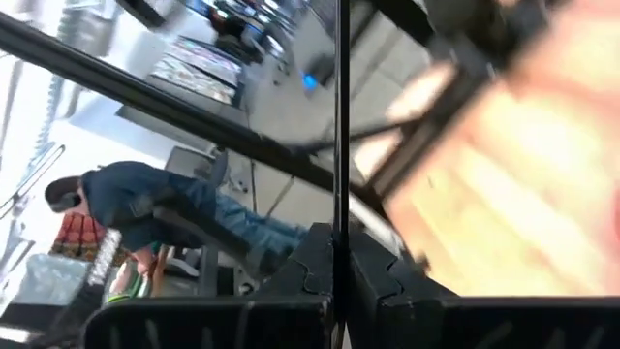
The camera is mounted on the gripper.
**Question:** What's the difference between how far point (16,170) is and how far point (435,258) is from the camera?
**Answer:** Depth difference is 128.0 inches.

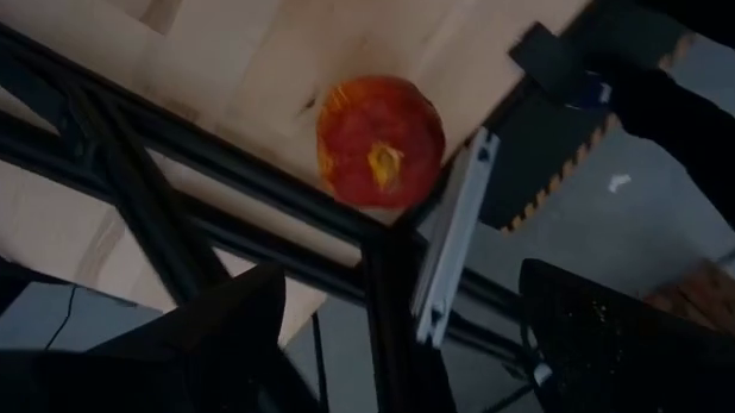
**Question:** What's the difference between how far point (705,229) is and how far point (372,64) is from the camera?
**Answer:** Depth difference is 50.6 inches.

